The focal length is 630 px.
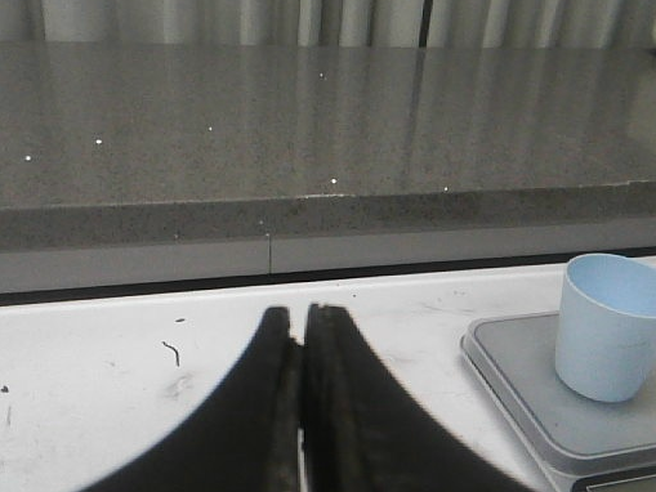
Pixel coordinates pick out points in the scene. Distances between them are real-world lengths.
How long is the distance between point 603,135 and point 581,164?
0.388 ft

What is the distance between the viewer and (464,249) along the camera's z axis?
0.668 meters

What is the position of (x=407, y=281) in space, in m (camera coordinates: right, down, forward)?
(0.082, 0.036, 0.652)

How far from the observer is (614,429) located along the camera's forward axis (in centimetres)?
43.9

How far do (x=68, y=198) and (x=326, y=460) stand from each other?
52.0 cm

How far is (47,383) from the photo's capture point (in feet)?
1.612

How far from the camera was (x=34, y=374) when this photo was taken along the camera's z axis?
498 mm

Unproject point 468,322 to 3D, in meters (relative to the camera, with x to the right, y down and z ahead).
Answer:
(0.130, 0.071, 0.597)

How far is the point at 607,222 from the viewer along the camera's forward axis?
69.6 centimetres

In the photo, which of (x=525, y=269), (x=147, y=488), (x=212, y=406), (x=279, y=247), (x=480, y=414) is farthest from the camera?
(x=525, y=269)

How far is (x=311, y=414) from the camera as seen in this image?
107 millimetres

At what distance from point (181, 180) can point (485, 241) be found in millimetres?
318

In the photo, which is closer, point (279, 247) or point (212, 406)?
point (212, 406)

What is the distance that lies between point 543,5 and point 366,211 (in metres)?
0.857

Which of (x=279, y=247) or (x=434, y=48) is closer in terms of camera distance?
(x=279, y=247)

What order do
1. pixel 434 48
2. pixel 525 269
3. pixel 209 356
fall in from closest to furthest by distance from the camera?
1. pixel 209 356
2. pixel 525 269
3. pixel 434 48

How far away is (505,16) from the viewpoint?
3.984ft

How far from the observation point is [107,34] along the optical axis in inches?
43.44

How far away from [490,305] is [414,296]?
73 mm

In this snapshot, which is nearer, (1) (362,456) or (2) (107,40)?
(1) (362,456)

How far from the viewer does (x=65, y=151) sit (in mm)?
641

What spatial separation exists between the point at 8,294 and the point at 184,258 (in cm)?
16.1

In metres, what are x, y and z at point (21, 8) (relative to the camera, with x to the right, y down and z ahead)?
(-0.528, -0.409, 1.058)
